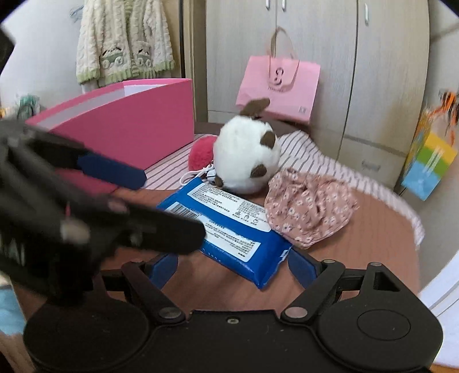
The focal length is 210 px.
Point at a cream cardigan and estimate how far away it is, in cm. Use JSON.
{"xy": [118, 47], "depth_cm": 72.8}
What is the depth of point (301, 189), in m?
0.180
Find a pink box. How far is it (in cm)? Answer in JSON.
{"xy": [132, 122], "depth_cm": 23.0}
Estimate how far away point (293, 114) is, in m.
0.738
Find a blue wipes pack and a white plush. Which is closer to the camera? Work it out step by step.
Blue wipes pack: pixel (241, 240), depth ≈ 17.0 cm
White plush: pixel (238, 149), depth ≈ 20.2 cm
Comparison: 17.0 < 20.2
Closer to the camera: blue wipes pack
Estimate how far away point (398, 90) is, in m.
0.596
